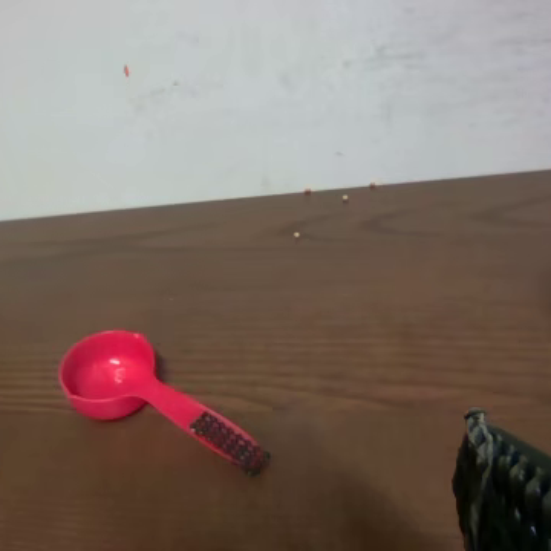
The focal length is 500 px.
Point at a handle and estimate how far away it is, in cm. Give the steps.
Position in the image: (215, 430)
Endpoints: (145, 387), (265, 464)
Apparent size = √((265 − 145)² + (464 − 387)²) = 143 px
Actual size ≈ 8.9 cm
Distance = focal length × actual size / apparent size = 500 × 8.9 / 143 = 31.1 cm
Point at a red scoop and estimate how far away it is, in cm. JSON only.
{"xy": [109, 383], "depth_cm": 34.9}
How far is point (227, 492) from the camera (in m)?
0.273
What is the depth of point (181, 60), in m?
0.543
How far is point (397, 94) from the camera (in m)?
0.534
